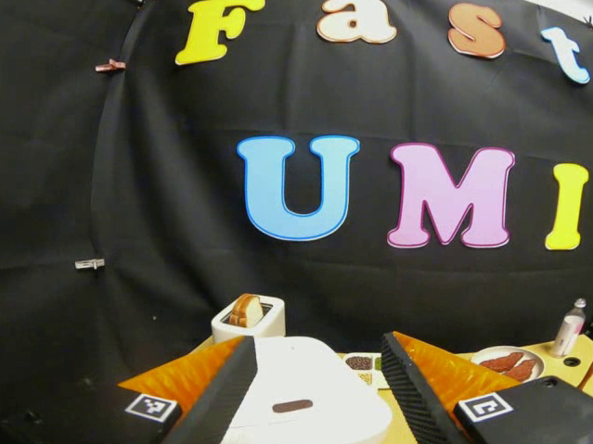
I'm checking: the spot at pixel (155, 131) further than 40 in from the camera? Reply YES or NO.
NO

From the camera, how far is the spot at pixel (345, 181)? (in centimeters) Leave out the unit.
73.1

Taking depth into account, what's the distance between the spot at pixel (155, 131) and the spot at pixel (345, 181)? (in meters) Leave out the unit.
0.573

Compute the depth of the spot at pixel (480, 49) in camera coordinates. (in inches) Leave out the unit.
23.1

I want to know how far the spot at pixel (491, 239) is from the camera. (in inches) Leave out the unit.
26.3

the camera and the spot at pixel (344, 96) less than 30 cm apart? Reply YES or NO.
NO

